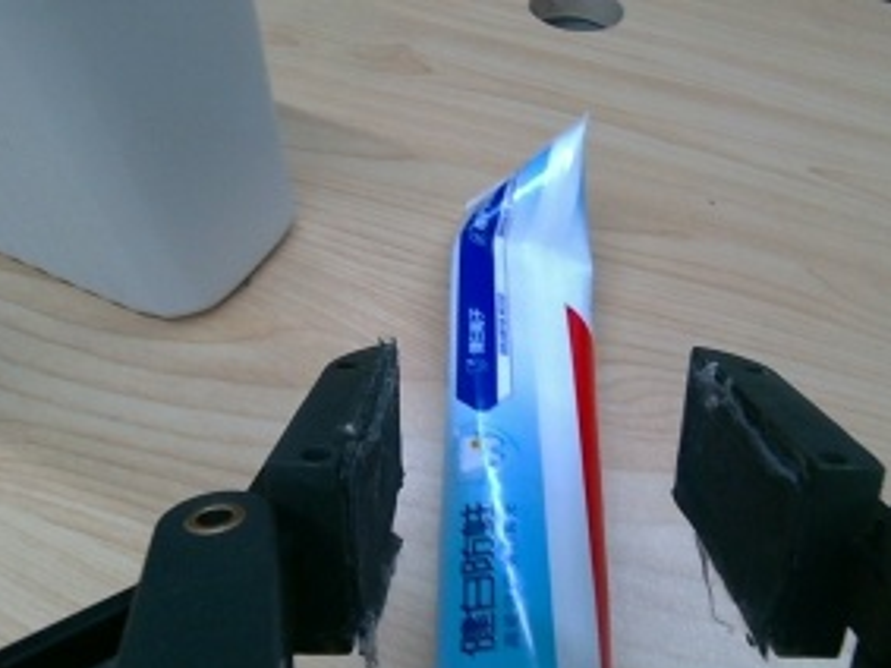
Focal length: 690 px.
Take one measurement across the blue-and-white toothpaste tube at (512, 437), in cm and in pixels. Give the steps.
Actual size ≈ 3.8 cm
Opposite edges: (448, 437), (596, 437)
Size in the image = 596 - 448 = 148 px
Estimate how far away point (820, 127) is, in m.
0.300
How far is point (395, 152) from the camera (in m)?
0.277
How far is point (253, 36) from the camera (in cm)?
18.9
